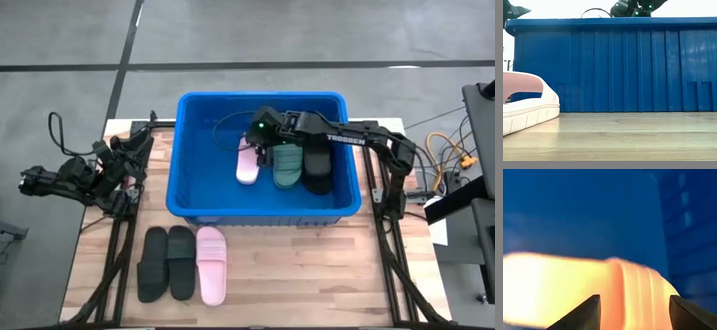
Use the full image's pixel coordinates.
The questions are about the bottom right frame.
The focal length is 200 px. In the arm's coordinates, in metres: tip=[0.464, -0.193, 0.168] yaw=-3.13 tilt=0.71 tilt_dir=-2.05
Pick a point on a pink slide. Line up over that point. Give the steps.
Pink slide: pixel (574, 291)
Going straight down, the gripper lands at: (584, 311)
Offset right in the picture ~ -0.017 m
Offset up in the picture ~ 0.020 m
Picture right, in the arm's axes = (cos(yaw), sin(yaw)) = (cos(-3.13), sin(-3.13)) = (-1.000, -0.012)
Picture up, in the arm's axes = (-sin(yaw), cos(yaw)) = (0.012, -1.000)
Move = offset right * picture right + offset up * picture up = -0.017 * (-1.000, -0.012) + 0.020 * (0.012, -1.000) = (0.017, -0.020) m
New position = tip + move = (0.464, -0.193) + (0.017, -0.020) = (0.481, -0.213) m
Length of the move = sqrt(0.017**2 + (-0.020)**2) = 0.026 m
Lined up before moving (within 0.02 m)? 0.026 >= 0.02, so no
